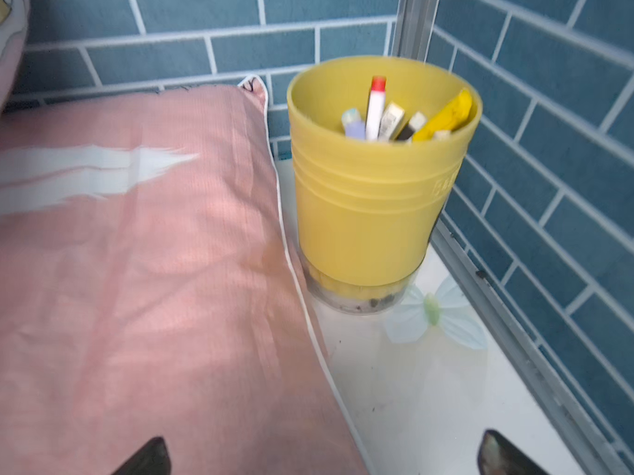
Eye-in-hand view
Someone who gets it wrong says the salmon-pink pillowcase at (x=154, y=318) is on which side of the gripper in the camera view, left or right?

right

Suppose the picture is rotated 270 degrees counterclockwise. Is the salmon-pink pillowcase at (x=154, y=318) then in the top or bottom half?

top

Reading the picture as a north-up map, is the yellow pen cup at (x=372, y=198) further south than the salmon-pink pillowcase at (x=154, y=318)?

no

